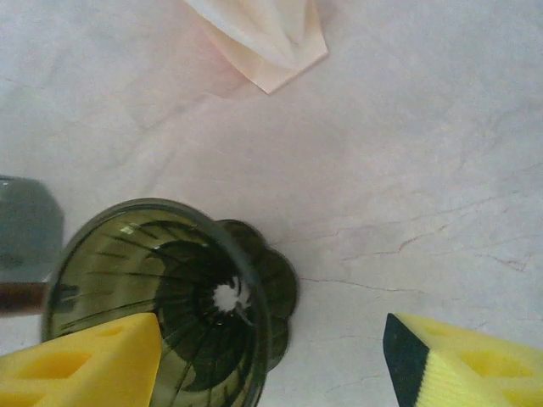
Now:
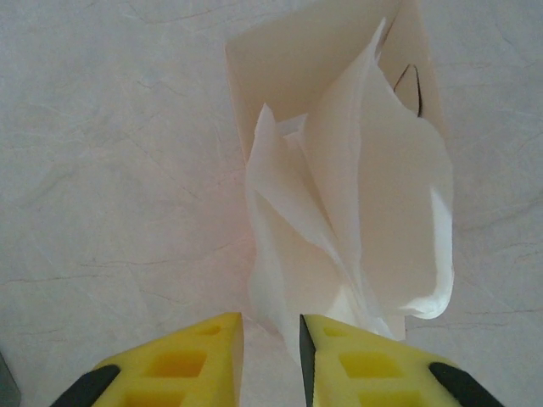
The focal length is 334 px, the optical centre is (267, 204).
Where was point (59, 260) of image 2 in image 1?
[71, 111]
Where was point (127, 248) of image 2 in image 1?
[111, 82]
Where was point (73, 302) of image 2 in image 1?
[84, 135]
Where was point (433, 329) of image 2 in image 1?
[352, 38]
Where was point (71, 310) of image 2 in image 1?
[84, 142]
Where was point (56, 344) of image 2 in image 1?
[78, 170]
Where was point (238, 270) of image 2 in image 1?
[188, 62]
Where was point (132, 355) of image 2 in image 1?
on the gripper
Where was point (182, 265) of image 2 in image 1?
[149, 77]
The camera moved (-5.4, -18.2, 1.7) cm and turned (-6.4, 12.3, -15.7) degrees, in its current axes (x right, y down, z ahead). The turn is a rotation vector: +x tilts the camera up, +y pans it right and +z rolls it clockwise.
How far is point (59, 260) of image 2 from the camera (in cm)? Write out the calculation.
Same point in image 1: (71, 111)
Lens distortion: small
With the camera's turn undone = (71, 111) rotated by (6.4, -12.3, 15.7) degrees = (-6, -23)
Disparity in y = -23 - 260 = -283 px
Pixels from centre = -23 - 204 = -227 px
Depth = (focal length * move down - pixels from centre * move ahead) / disparity = (334 * (-18.2) - (-227) * 1.7) / (-283) = (-6078.8 - (-385.9)) / (-283) = -5692.9 / (-283) = 20.1 cm
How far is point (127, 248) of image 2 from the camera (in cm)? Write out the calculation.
Same point in image 1: (111, 82)
Lens distortion: small
With the camera's turn undone = (111, 82) rotated by (6.4, -12.3, 15.7) degrees = (55, -38)
Disparity in y = -38 - 248 = -286 px
Pixels from centre = -38 - 204 = -242 px
Depth = (focal length * move down - pixels from centre * move ahead) / disparity = (334 * (-18.2) - (-242) * 1.7) / (-286) = (-6078.8 - (-411.4)) / (-286) = -5667.4 / (-286) = 19.8 cm
